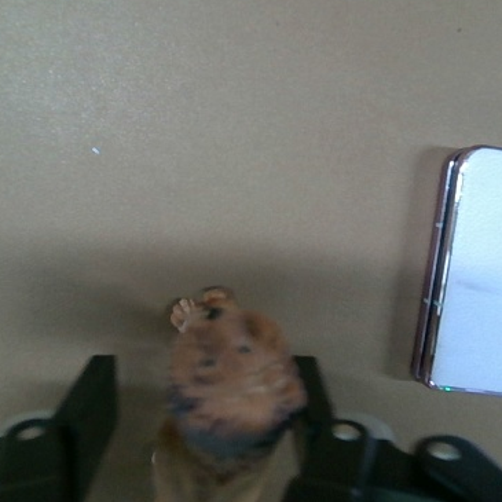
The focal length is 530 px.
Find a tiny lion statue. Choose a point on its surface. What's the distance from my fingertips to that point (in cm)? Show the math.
Where the fingertips would meet: at (203, 384), depth ≈ 16.4 cm
Tiny lion statue: at (237, 391), depth ≈ 11.6 cm
Ahead = object depth − fingertip depth = 11.6 − 16.4 = -4.8 cm
Right of the fingertips ≈ 1.0 cm
Down from the fingertips ≈ -1.7 cm
Distance = √(ahead² + right² + down²) = √((-4.8)² + 1.0² + (-1.7)²) = 5.2 cm
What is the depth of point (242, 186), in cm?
18.4
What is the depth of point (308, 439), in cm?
12.0
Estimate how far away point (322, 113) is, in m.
0.187
